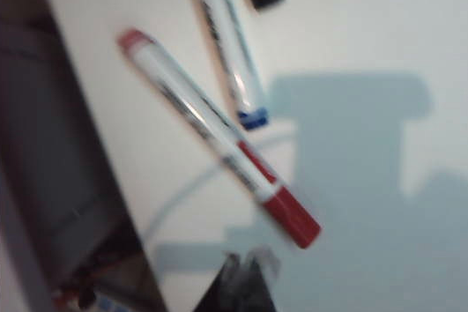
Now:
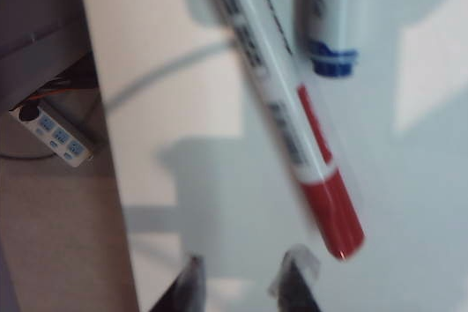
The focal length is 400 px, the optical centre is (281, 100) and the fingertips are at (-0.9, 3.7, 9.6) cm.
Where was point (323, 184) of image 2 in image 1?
[276, 197]
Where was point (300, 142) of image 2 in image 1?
[250, 175]
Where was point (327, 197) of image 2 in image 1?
[281, 205]
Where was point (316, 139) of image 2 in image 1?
[260, 171]
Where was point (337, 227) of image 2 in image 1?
[295, 224]
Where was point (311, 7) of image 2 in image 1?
[228, 94]
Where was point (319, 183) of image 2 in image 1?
[272, 198]
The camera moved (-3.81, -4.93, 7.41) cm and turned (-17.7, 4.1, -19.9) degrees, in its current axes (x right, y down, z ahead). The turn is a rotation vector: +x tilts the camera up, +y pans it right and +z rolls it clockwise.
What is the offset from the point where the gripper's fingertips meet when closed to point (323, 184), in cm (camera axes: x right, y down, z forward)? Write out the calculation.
Match in image 1: (276, 197)
Lens distortion: small
With the camera's turn undone = (276, 197) rotated by (17.7, -4.1, 19.9) degrees = (237, 62)
Parallax in y = 62 - 184 = -122 px
Pixels from centre = 62 - 100 = -38 px
Depth = (focal length * move down - pixels from centre * move ahead) / parallax = (400 * (-4.93) - (-38) * 7.41) / (-122) = (-1972 - (-281.58)) / (-122) = -1690.42 / (-122) = 13.9 cm
Right of the camera = (x - centre x) * depth / focal length = (323 - 281) * 13.9 / 400 = 1.5 cm
Down from the camera = (y - centre y) * depth / focal length = (184 - 100) * 13.9 / 400 = 2.9 cm
From the fingertips = (right, down, depth) - fingertips = (1.5, 2.9, 13.9) - (-0.9, 3.7, 9.6) = (2.4, -0.8, 4.3) cm
Would closing now pinch that exact spot? no
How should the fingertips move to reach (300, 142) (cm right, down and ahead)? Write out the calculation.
Match in image 1: (250, 175)
Lens distortion: small
With the camera's turn undone = (250, 175) rotated by (17.7, -4.1, 19.9) degrees = (219, 33)
Parallax in y = 33 - 142 = -109 px
Pixels from centre = 33 - 100 = -67 px
Depth = (focal length * move down - pixels from centre * move ahead) / parallax = (400 * (-4.93) - (-67) * 7.41) / (-109) = (-1972 - (-496.47)) / (-109) = -1475.53 / (-109) = 13.5 cm
Right of the camera = (x - centre x) * depth / focal length = (300 - 281) * 13.5 / 400 = 0.6 cm
Down from the camera = (y - centre y) * depth / focal length = (142 - 100) * 13.5 / 400 = 1.4 cm
From the fingertips = (right, down, depth) - fingertips = (0.6, 1.4, 13.5) - (-0.9, 3.7, 9.6) = (1.5, -2.3, 3.9) cm
Would closing now pinch that exact spot? no
